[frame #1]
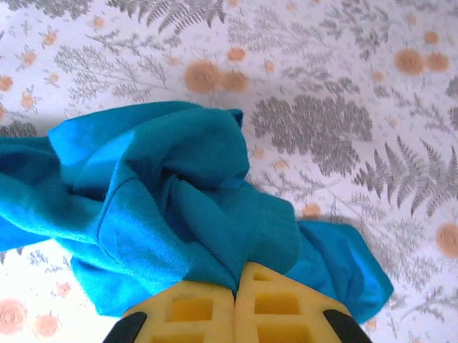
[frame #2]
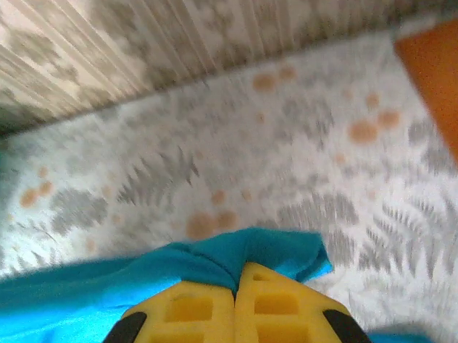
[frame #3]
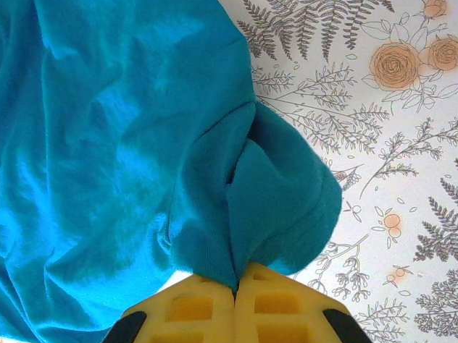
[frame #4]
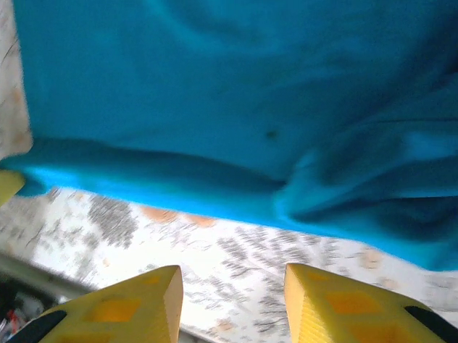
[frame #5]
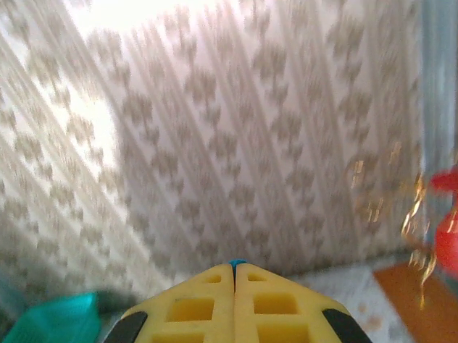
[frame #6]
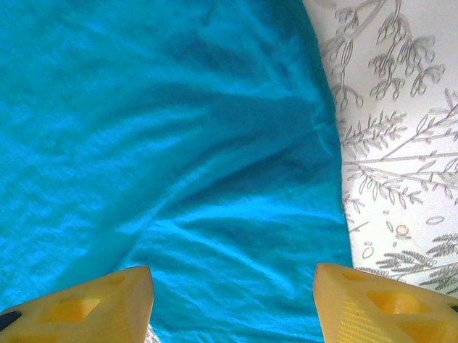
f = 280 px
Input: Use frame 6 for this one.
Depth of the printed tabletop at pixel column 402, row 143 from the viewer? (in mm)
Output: approximately 142 mm
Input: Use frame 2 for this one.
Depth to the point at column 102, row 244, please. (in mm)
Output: approximately 473 mm
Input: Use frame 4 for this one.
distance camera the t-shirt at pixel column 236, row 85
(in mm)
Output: approximately 185 mm
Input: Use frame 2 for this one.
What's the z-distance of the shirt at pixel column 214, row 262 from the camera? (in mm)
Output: approximately 82 mm
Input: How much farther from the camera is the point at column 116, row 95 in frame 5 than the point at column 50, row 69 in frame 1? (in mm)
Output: 228 mm
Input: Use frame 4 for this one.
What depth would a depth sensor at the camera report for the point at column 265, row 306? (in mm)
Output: approximately 211 mm
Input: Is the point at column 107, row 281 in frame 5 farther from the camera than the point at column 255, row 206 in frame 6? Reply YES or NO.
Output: YES
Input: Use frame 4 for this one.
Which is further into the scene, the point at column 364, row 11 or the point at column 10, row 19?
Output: the point at column 10, row 19
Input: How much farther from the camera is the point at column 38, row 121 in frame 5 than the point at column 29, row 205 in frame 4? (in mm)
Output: 293 mm
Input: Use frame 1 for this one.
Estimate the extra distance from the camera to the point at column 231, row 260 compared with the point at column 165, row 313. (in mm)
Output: approximately 20 mm
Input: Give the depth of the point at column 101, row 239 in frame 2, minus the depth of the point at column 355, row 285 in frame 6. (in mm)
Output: 403 mm
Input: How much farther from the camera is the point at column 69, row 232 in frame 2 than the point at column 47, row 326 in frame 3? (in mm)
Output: 265 mm
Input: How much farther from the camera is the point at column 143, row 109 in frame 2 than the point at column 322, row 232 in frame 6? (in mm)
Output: 369 mm
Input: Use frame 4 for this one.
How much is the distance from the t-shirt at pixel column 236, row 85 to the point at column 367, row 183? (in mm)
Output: approximately 100 mm
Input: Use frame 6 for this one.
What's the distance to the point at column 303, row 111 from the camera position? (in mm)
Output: approximately 150 mm
